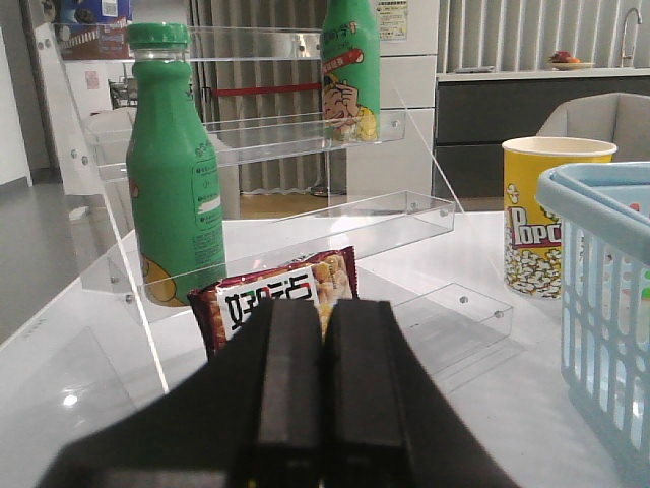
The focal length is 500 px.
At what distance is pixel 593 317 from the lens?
1.194 feet

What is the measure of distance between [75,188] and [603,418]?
0.490m

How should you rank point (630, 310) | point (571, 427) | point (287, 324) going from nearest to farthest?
point (287, 324)
point (630, 310)
point (571, 427)

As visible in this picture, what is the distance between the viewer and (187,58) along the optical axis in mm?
363

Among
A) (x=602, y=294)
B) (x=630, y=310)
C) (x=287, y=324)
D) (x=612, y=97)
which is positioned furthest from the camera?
(x=612, y=97)

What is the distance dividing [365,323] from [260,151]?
0.389m

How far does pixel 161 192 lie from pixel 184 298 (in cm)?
8.2

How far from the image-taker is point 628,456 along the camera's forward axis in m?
0.338

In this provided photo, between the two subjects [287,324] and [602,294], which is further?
[602,294]

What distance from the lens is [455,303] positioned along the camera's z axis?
23.49 inches

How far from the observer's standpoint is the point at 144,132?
35.5cm

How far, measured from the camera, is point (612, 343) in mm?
341

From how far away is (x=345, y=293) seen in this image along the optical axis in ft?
1.350

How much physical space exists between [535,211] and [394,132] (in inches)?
7.21

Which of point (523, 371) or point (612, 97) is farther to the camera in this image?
point (612, 97)

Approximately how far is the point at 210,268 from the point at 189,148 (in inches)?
3.62

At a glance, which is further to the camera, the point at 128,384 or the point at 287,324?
the point at 128,384

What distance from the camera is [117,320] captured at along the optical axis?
22.86 inches

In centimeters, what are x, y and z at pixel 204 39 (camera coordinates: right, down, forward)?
(-12.5, -18.8, 51.8)

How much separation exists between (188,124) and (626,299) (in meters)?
0.315

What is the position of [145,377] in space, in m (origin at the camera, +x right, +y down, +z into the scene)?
(-0.169, 0.147, 0.471)

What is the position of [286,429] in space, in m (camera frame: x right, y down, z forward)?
(-0.006, 0.030, 0.072)

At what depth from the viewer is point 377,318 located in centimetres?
10.5
